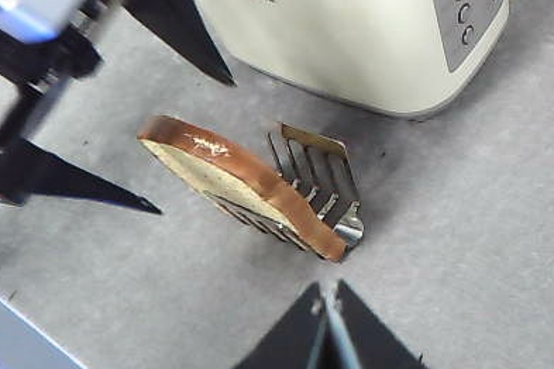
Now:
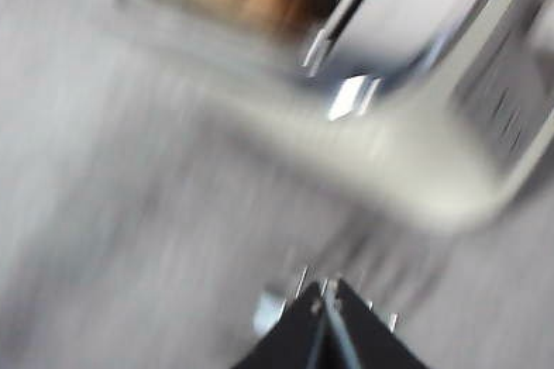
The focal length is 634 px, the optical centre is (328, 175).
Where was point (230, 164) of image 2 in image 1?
[217, 90]
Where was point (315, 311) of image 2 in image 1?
on the gripper
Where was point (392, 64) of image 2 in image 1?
out of view
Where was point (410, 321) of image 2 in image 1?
[374, 190]
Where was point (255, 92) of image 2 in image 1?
out of view
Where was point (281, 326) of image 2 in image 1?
on the gripper
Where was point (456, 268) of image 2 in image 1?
[412, 151]
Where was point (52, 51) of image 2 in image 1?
hidden
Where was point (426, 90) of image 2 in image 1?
out of view
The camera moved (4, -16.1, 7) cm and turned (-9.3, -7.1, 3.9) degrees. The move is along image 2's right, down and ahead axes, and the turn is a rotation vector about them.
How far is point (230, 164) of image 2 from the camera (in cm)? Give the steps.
Match in image 1: (217, 90)
Lens distortion: small
Corrected for the turn = (217, 90) rotated by (9.3, 7.1, -3.9) degrees = (285, -11)
Disparity in y = -11 - 164 = -175 px
Pixels from centre = -11 - 175 = -186 px
Depth = (focal length * move down - pixels from centre * move ahead) / disparity = (634 * (-16.1) - (-186) * 7) / (-175) = (-10207.4 - (-1302)) / (-175) = -8905.4 / (-175) = 50.9 cm
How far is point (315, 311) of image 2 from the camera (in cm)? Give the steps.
Match in image 1: it moves with the camera, so can't triangulate
Estimated depth ~ 11.2 cm
